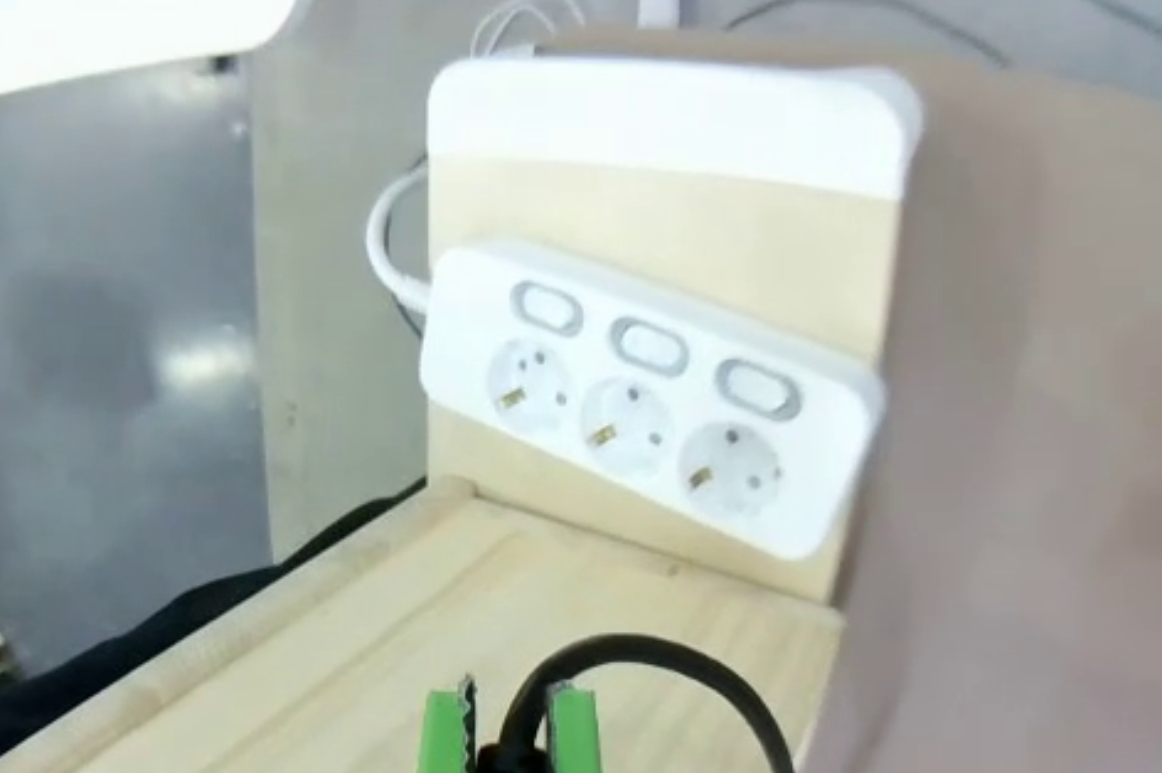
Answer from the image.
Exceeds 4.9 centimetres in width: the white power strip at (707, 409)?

yes

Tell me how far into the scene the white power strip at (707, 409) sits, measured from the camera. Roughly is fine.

approximately 12 inches

